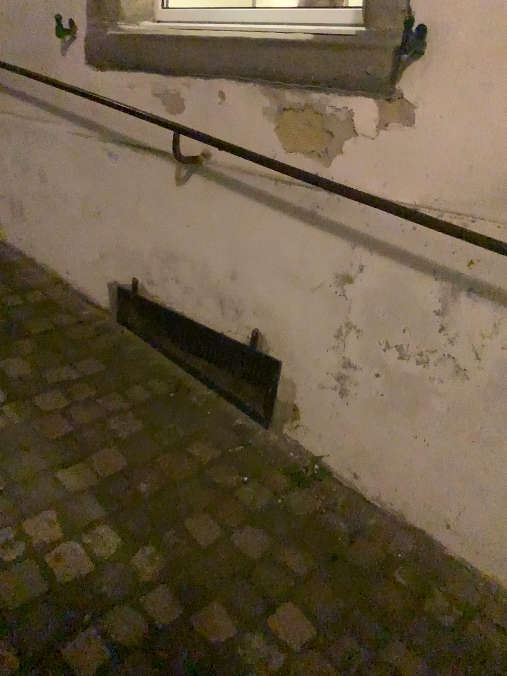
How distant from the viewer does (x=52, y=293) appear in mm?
2277

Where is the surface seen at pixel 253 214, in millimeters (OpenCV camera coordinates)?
(3, -334, 1604)

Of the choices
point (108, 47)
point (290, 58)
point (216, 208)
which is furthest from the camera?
point (108, 47)

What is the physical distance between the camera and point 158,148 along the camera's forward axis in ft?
5.89

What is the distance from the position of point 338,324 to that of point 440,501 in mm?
530

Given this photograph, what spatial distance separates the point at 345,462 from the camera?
5.35 ft

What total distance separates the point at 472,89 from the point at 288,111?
48 cm

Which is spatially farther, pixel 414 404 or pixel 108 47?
pixel 108 47

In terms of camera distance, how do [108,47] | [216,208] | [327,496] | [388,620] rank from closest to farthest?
[388,620], [327,496], [216,208], [108,47]

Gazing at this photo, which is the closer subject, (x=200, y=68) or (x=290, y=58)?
(x=290, y=58)

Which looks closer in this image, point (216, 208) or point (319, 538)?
point (319, 538)

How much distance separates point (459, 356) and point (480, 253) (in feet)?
0.82

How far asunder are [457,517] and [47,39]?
6.89ft

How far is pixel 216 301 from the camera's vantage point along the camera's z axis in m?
1.79

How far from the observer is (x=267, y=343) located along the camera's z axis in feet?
5.59

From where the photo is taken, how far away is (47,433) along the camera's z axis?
5.17 feet

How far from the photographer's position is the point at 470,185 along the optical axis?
3.99 ft

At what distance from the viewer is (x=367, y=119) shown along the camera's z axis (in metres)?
1.33

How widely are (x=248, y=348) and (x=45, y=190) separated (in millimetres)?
1152

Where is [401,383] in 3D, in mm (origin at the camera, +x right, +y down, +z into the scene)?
(382, 134, 1440)

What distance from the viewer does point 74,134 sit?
2.07m

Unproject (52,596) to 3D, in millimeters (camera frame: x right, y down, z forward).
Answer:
(-417, 555, 1170)

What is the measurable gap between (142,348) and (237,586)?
1.00 m
